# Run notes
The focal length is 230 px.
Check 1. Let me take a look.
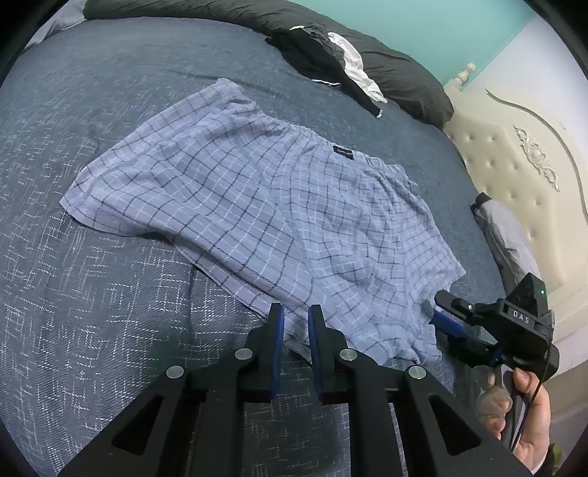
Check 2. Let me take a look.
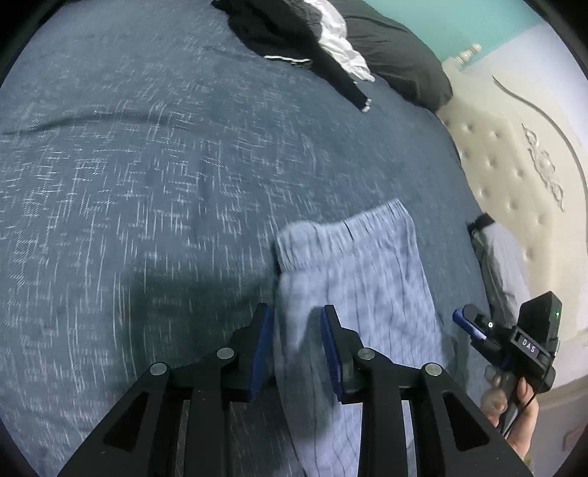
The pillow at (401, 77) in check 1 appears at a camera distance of 68.3 cm.
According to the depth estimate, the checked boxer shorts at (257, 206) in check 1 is 17.4 cm from the camera.
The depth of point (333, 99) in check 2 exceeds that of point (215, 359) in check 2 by 23.2 cm.
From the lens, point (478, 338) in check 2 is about 20.2 cm away.
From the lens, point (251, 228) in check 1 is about 16.3 cm away.
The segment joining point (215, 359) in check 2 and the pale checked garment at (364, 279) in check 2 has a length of 12.7 cm.
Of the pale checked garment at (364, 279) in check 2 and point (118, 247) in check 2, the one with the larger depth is the pale checked garment at (364, 279) in check 2.
